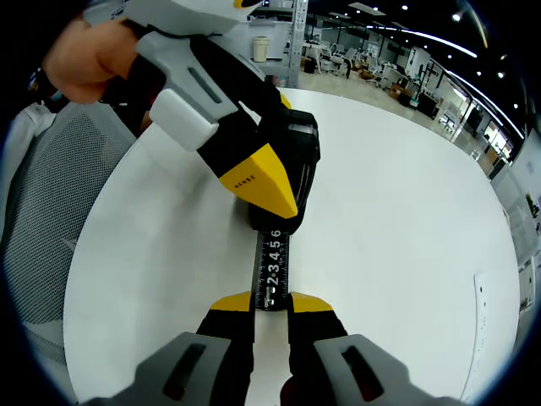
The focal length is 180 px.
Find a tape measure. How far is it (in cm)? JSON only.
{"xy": [273, 243], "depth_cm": 13.3}
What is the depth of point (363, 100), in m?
2.401
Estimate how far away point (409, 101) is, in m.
2.731
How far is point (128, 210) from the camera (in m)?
0.156
